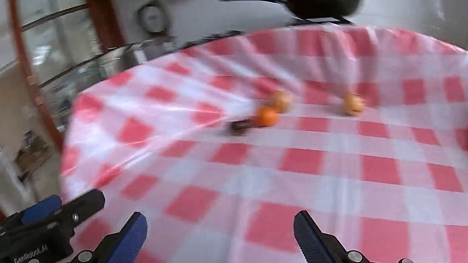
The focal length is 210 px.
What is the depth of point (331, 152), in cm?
26.1
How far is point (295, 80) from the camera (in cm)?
39.6
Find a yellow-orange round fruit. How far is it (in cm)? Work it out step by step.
Pixel: (267, 116)
Endpoints: (255, 116), (278, 116)
Size in pixels = 278 - 255 = 23 px
True size ≈ 4.2 cm
Distance from the camera = focal length · true size / size in pixels = 210 · 4.2 / 23 = 38.3 cm
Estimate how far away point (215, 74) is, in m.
0.478
